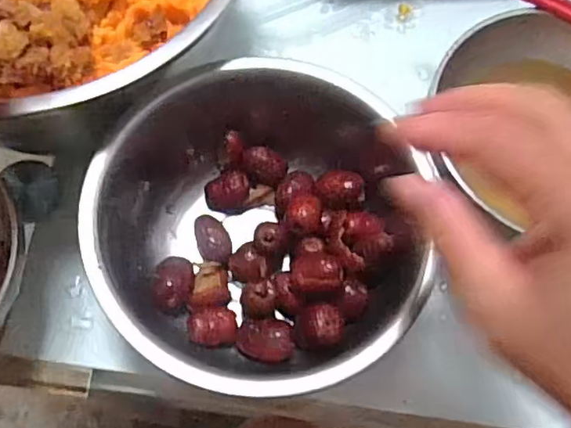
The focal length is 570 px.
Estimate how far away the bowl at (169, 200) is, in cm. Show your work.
Opposite edges: (77, 248), (432, 248)
Actual span ≈ 21.3 cm
Span in pixels = 432 − 77 = 355 px
Depth = focal length × actual span ÷ span in pixels = 570 × 21.3 ÷ 355 = 34.2 cm
